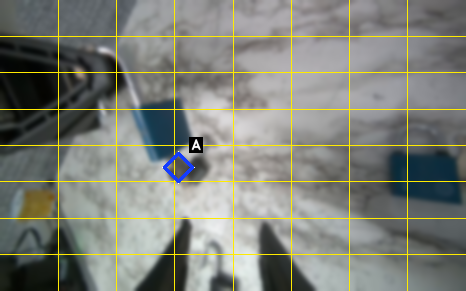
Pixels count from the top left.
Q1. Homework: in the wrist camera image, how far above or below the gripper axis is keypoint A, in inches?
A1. up 0.7

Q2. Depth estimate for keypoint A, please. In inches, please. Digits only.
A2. 4.7

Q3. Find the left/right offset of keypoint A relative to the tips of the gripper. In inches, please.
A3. left 1.3

